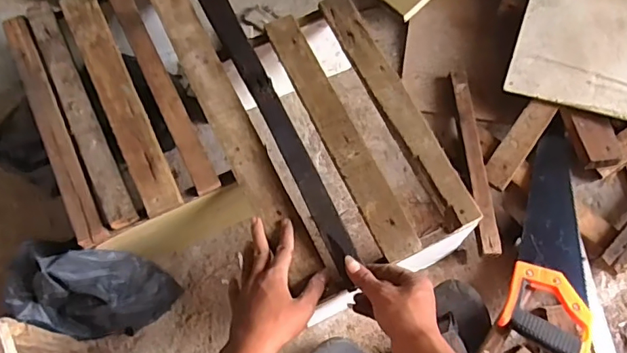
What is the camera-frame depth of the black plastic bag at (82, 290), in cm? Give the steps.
Opposite edges: (9, 266), (176, 301)
Actual span across the view ≈ 22.4 cm
Span in the image = sqrt((176 - 9)^2 + (301 - 266)^2) = 171 px
Focal length ≈ 500 px
Depth = focal length * actual span / span in the image = 500 * 22.4 / 171 = 65.5 cm
